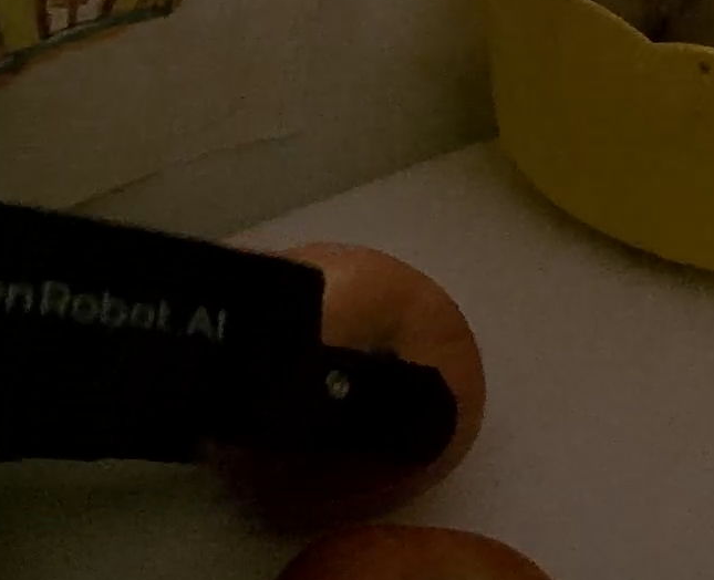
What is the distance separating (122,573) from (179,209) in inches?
5.71

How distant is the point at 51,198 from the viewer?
24.9 cm

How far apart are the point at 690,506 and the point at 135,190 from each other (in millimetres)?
200

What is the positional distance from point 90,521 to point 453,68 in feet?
0.832

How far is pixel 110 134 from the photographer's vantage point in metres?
0.255

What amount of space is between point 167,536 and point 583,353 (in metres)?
0.140

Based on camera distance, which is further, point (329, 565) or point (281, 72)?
point (281, 72)

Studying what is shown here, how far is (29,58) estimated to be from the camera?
0.727ft

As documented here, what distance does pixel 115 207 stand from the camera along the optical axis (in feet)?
0.881

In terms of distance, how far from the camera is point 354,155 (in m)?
0.342

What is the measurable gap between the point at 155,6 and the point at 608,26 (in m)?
0.137

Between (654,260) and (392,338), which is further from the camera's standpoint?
(654,260)

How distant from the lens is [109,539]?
7.43 inches

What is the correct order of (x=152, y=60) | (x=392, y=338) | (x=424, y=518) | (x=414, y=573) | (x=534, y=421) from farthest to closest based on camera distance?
(x=152, y=60) > (x=534, y=421) > (x=424, y=518) > (x=392, y=338) > (x=414, y=573)

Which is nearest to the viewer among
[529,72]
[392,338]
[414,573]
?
[414,573]

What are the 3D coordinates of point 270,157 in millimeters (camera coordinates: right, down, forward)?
(-33, -51, 310)

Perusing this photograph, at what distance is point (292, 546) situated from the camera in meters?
0.189

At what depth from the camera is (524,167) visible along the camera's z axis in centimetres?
31.6

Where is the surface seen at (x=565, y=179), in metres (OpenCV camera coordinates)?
(0.075, -0.042, 0.294)

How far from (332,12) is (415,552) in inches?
9.38

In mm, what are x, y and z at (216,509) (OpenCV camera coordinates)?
(-35, 54, 197)

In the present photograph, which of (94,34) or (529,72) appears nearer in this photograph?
(94,34)

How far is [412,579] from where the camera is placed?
0.349 ft
